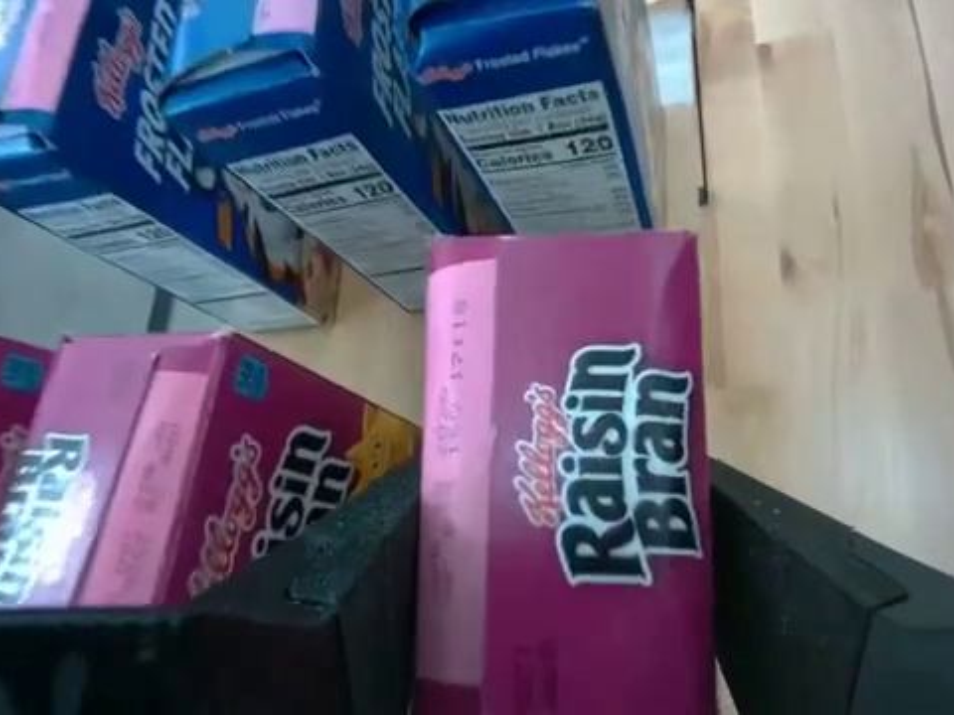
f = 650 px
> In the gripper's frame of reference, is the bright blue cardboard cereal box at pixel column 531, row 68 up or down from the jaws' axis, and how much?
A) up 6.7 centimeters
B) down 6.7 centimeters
A
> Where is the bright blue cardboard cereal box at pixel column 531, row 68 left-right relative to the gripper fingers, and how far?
Left 0.4 centimeters
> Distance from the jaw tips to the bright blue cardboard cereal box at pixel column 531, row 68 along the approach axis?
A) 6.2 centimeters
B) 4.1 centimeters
B
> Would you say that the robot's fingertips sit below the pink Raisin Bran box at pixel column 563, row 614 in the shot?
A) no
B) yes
A
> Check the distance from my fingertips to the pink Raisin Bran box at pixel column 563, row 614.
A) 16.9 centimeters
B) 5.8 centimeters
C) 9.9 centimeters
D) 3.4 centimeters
D
